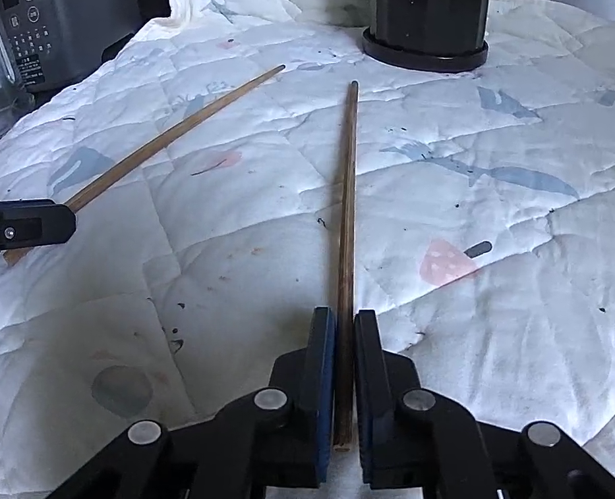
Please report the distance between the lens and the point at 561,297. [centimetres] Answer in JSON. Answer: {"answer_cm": 13.0}
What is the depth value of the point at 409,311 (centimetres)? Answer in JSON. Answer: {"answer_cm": 13.7}
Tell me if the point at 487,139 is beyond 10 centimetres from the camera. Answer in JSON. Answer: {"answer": true}
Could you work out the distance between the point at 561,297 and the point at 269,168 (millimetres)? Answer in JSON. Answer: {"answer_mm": 148}
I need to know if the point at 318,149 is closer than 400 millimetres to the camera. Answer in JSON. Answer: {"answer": true}
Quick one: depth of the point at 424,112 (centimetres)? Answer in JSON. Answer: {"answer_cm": 23.5}
